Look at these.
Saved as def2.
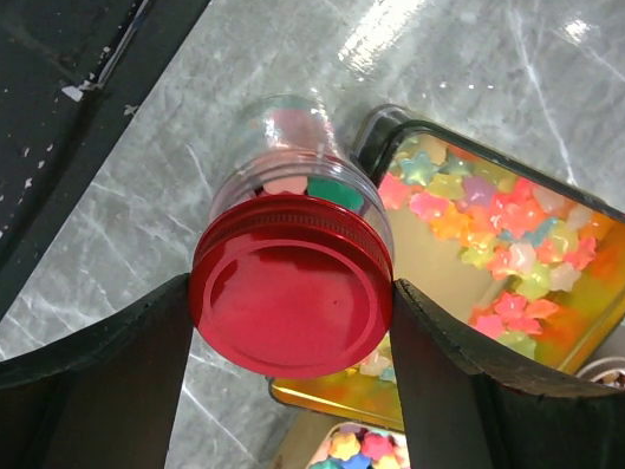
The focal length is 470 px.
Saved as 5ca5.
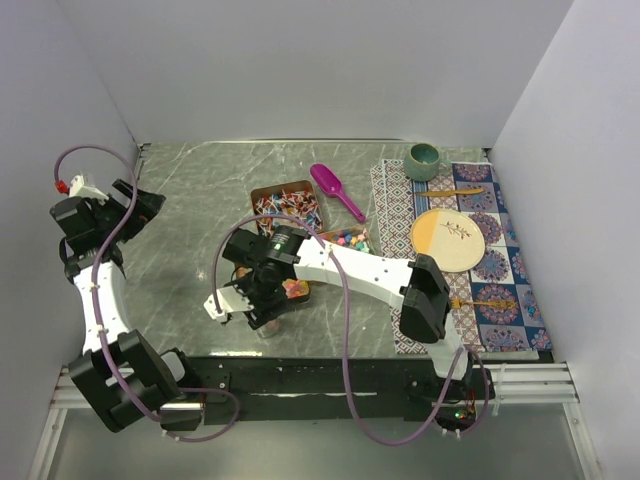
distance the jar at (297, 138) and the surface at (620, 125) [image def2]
202 mm
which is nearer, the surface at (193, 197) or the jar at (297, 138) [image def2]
the jar at (297, 138)
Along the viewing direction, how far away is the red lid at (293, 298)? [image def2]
143 mm
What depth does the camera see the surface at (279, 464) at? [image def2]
342 mm
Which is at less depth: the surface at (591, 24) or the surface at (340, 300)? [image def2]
the surface at (340, 300)
